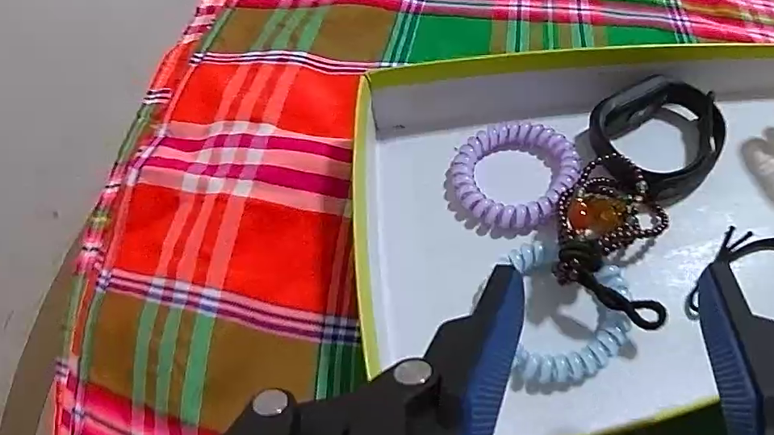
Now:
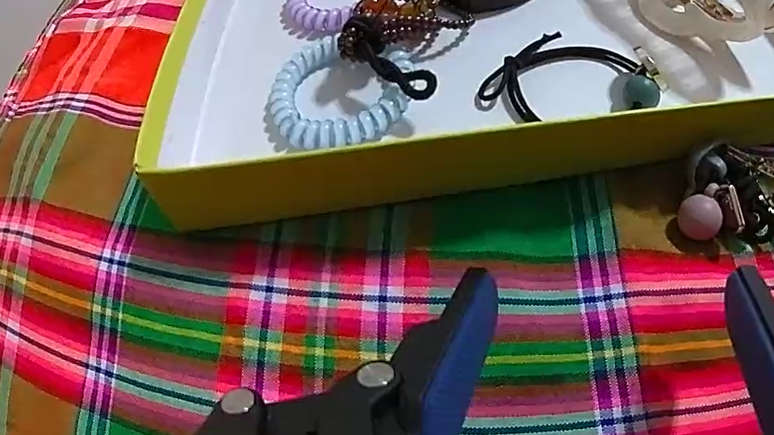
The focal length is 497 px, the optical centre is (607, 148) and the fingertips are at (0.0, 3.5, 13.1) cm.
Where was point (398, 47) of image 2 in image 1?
[604, 257]
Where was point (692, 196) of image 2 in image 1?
out of view
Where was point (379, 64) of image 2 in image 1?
[604, 294]
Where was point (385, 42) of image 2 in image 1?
[600, 262]
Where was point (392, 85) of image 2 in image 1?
[618, 313]
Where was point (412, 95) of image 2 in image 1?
[640, 324]
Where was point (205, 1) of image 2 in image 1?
[364, 197]
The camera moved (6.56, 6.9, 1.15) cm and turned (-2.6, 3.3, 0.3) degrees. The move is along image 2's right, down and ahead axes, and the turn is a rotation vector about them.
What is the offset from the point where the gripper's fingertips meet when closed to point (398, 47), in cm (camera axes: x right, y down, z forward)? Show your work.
In image 1: (604, 257)
Lens distortion: significant, but it mostly cancels in the depth
With the camera's turn undone = (604, 257) rotated by (2.6, -3.3, -0.3) degrees = (576, 234)
Parallax in y = 234 - 47 = 187 px
Pixels from centre = 234 - 148 = 86 px
Depth = (focal length * move down - pixels from centre * move ahead) / parallax = (497 * 6.9 - 86 * 1.15) / 187 = (3429.3 - 98.9) / 187 = 3330.4 / 187 = 17.8 cm
Right of the camera ≈ -8.1 cm
Down from the camera ≈ -4.0 cm
From the fingertips = (right, down, depth) - fingertips = (-8.1, -4.0, 17.8) - (0.0, 3.5, 13.1) = (-8.1, -7.5, 4.7) cm
Between the fingers? no
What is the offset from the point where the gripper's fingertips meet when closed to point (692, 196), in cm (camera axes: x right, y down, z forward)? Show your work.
In image 1: out of view, so can't triangulate
Depth ≈ 16.1 cm
Right of the camera = (x - centre x) * depth / focal length = (692 - 607) * 16.1 / 497 = 2.8 cm
Down from the camera = (y - centre y) * depth / focal length = (196 - 148) * 16.1 / 497 = 1.6 cm
From the fingertips = (right, down, depth) - fingertips = (2.8, 1.6, 16.1) - (0.0, 3.5, 13.1) = (2.8, -1.9, 3.0) cm
Between the fingers? no
